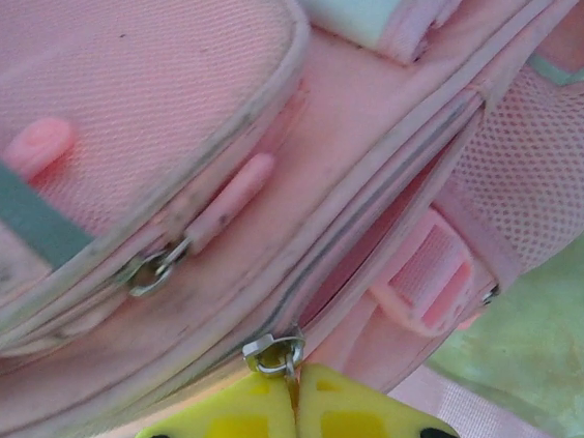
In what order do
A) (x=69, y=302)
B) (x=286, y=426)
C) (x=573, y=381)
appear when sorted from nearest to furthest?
1. (x=286, y=426)
2. (x=69, y=302)
3. (x=573, y=381)

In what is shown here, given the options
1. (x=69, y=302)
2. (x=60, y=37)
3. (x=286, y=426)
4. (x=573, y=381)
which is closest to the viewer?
(x=286, y=426)

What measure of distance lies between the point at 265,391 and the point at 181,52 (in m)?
0.098

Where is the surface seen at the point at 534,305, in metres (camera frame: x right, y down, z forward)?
(0.127, 0.046, 0.210)

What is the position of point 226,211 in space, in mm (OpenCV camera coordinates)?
(-16, -2, 97)

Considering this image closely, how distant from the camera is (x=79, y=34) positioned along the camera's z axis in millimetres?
136

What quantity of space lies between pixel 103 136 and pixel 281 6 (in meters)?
0.064

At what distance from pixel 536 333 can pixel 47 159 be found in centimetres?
23.0

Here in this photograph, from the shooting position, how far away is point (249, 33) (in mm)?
118

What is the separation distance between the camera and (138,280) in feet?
0.319

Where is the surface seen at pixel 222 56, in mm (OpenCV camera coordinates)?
(-20, -47, 116)

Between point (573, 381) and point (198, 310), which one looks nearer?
point (198, 310)

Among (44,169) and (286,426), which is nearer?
(286,426)

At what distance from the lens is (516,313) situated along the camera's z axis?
0.691 feet

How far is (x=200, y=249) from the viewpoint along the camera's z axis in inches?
3.84

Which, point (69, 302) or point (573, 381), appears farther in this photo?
point (573, 381)

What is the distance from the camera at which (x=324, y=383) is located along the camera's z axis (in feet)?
0.260

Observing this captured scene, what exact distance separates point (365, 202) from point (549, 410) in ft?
0.582

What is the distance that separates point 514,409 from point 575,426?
0.092 feet

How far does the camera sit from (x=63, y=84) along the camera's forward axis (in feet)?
0.406

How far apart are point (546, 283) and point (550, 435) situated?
0.075 m

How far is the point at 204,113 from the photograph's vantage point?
0.106 metres

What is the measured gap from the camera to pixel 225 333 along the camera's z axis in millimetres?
91
